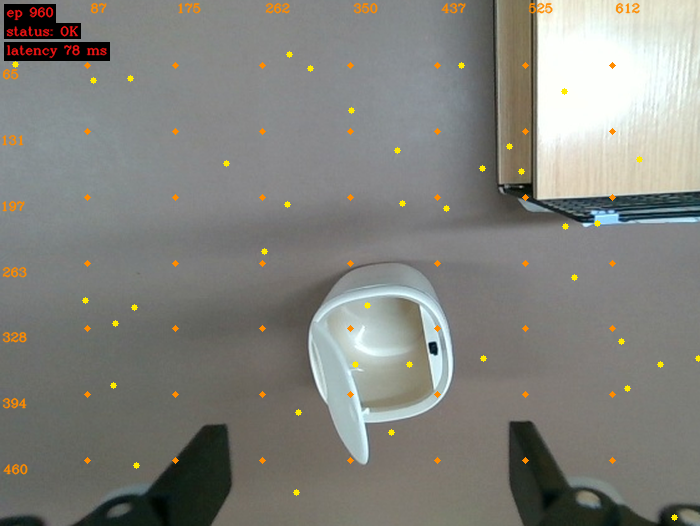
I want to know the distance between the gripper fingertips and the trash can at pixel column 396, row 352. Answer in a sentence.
It measures 14.7 in.
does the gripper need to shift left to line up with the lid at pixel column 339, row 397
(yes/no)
yes
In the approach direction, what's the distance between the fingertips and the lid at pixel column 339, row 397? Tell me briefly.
Around 10.2 in to go.
